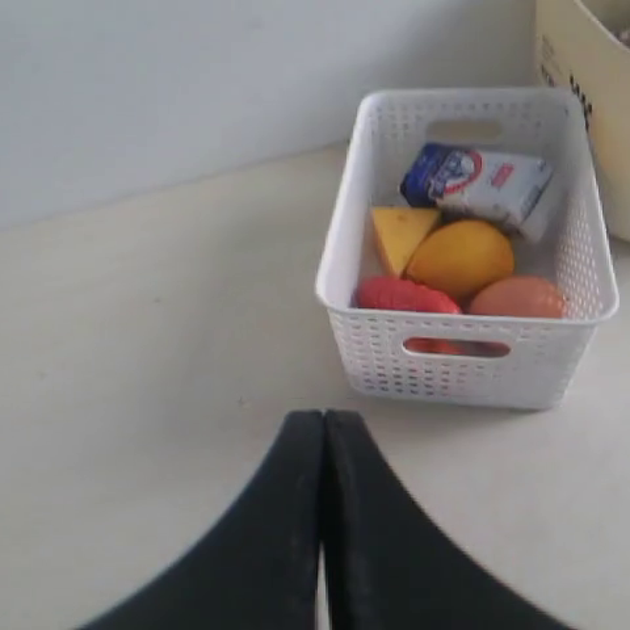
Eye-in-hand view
From this photo, how wide is the white perforated basket? (in mm) No need to be exact. Reply in plain English.

The span of the white perforated basket from edge to edge is 144 mm.

Distance of the lemon from the lens? (in mm) No need to be exact. Reply in plain English.

The distance between the lens and the lemon is 392 mm.

